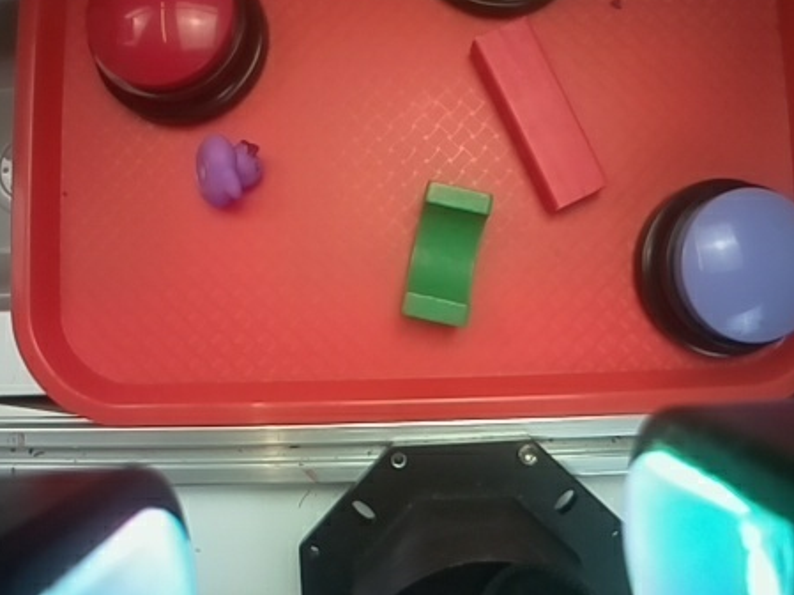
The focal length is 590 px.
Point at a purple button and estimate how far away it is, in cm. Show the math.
Location: (752, 257)
Edges: (743, 341), (759, 188)
Size in the image = √((759 − 743)² + (341 − 188)²) = 154 px
Physical size ≈ 7.0 cm
Distance from the camera = focal length × physical size ÷ size in the image = 590 × 7.0 ÷ 154 = 26.8 cm
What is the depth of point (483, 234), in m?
0.283
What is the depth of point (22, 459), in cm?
27.6
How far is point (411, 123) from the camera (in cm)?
28.5
